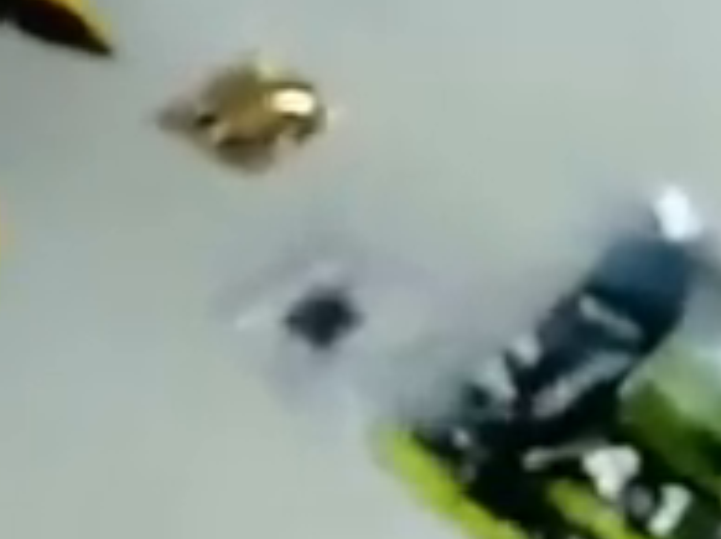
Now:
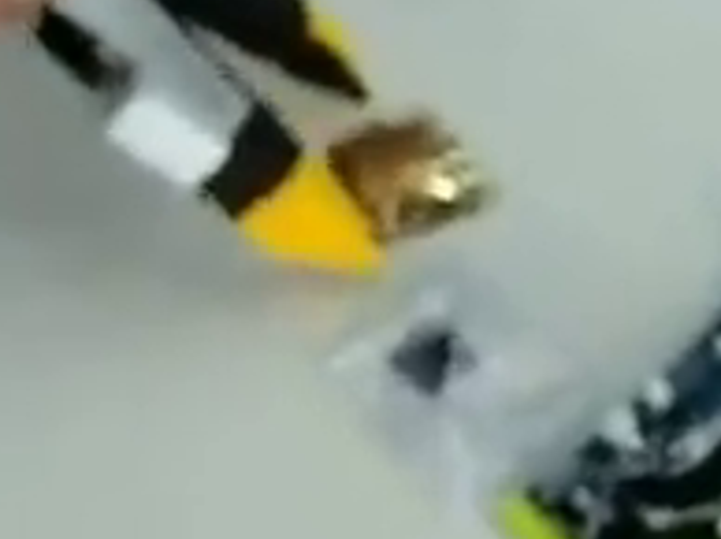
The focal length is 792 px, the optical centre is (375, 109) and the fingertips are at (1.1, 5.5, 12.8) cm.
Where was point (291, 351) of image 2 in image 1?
[192, 311]
